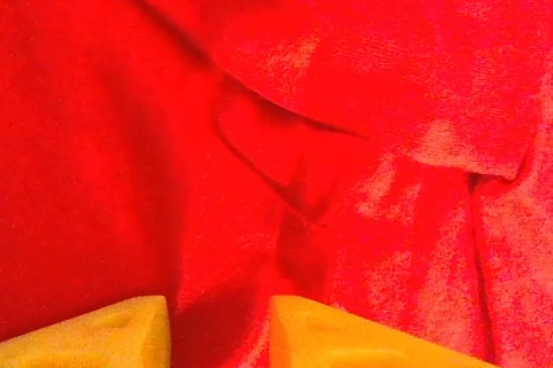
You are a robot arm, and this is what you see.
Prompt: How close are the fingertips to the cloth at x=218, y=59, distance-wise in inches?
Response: 1.8

